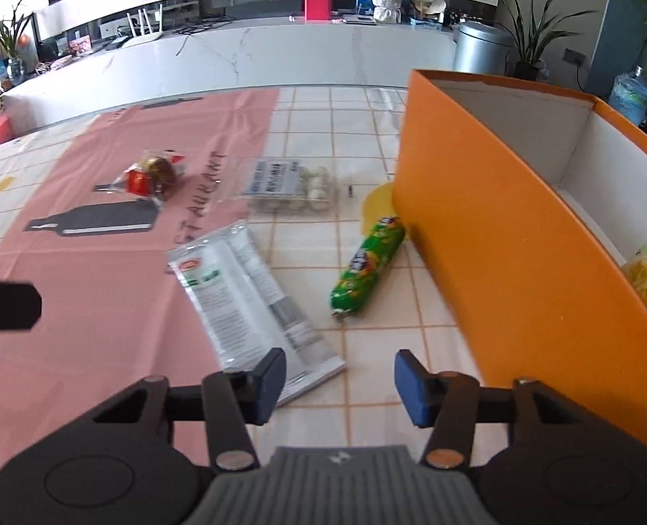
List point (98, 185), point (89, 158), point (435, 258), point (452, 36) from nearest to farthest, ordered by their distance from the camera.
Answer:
point (435, 258), point (98, 185), point (89, 158), point (452, 36)

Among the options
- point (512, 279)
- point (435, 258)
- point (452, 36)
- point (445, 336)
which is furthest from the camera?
point (452, 36)

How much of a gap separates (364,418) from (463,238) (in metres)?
0.113

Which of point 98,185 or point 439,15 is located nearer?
point 98,185

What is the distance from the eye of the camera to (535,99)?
23.8cm

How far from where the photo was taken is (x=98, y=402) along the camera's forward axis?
0.561ft

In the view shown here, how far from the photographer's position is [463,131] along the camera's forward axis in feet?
0.556

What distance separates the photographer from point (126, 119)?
1.379ft

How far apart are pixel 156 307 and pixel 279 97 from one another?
335 millimetres

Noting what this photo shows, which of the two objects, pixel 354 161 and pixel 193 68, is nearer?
pixel 354 161

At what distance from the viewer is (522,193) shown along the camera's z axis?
0.136m

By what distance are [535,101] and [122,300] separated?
0.356 meters

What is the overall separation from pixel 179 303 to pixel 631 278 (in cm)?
28.3

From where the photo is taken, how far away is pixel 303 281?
234 mm

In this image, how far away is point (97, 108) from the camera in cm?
147.1

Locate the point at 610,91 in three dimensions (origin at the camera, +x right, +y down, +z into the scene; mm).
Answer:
(1887, -1170, 1597)

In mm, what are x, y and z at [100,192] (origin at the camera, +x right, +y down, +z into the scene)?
(-227, -72, 307)

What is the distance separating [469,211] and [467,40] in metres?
1.453

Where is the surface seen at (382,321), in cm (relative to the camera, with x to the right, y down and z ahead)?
(3.6, 3.6, 21.4)

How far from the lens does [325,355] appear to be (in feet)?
0.638

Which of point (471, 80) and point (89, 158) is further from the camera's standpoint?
point (89, 158)

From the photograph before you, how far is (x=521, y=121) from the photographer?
0.254 m

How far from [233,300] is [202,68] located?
62.93 inches
